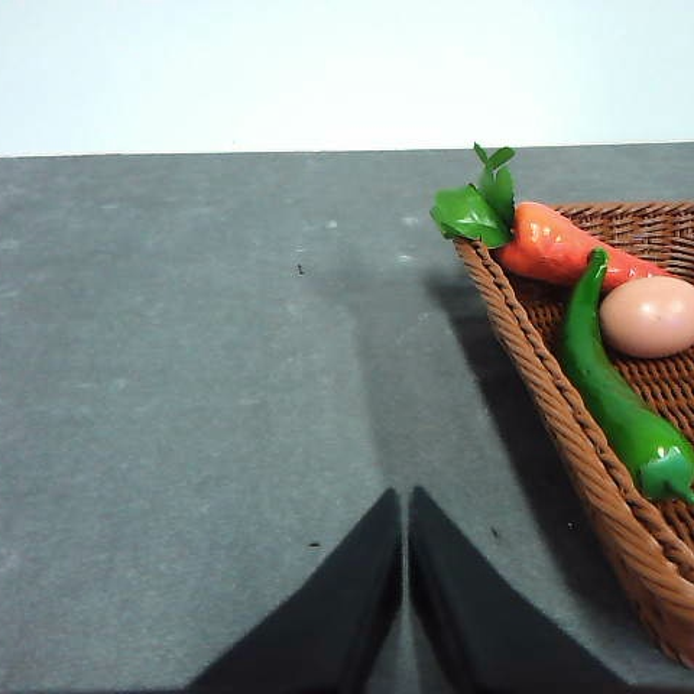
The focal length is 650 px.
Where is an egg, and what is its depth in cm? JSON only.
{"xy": [652, 317], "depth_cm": 34.3}
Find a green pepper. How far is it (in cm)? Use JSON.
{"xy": [657, 454], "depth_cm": 25.1}
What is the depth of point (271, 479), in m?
0.302
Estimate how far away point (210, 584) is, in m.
0.253
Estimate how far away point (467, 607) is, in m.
0.080
